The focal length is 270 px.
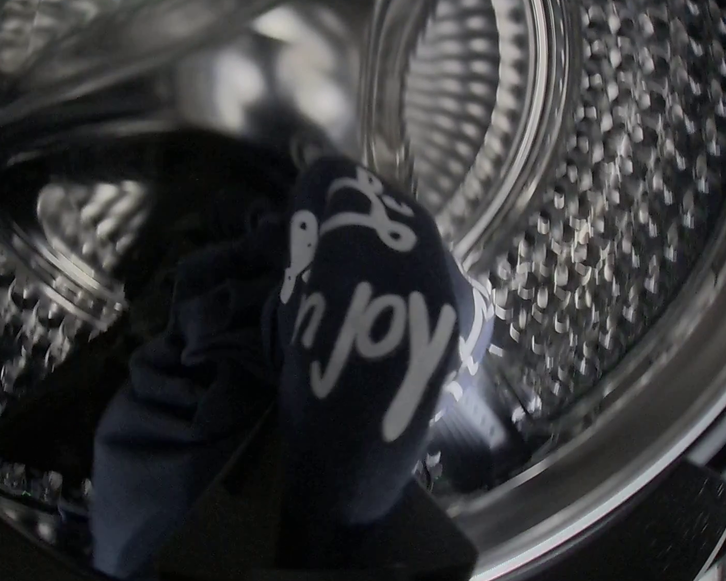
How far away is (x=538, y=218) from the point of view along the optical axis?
236 mm

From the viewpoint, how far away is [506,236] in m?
0.27

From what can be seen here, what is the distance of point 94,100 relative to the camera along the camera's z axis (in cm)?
7.6

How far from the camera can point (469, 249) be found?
292 millimetres

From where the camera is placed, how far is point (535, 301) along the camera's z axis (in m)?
0.24

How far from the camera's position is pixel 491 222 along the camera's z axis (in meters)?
0.27

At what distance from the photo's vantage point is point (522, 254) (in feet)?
0.83

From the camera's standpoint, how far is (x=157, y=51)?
0.244ft

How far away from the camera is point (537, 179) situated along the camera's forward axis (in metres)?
0.23
